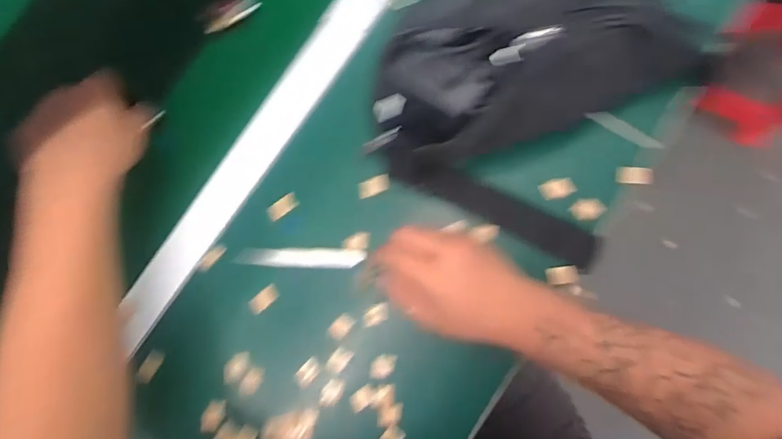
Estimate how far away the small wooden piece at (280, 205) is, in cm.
42.9
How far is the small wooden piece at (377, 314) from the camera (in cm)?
40.7
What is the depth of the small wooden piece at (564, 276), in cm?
40.7
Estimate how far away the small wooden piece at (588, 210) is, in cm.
41.1
